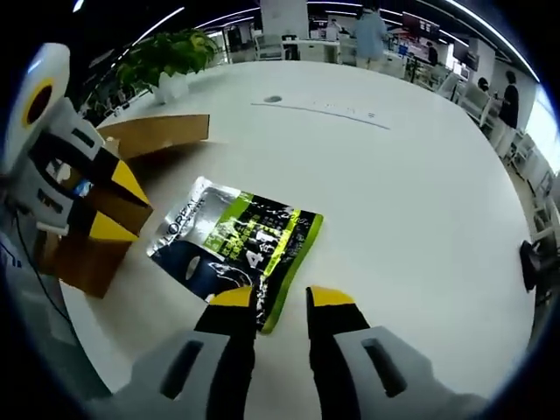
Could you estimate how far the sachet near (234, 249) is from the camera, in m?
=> 0.163 metres.
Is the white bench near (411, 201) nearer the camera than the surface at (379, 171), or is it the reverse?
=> The white bench near (411, 201).
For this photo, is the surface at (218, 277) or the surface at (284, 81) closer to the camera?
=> The surface at (218, 277).
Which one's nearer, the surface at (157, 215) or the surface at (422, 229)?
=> The surface at (422, 229).
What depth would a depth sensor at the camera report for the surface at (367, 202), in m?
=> 0.185 metres.
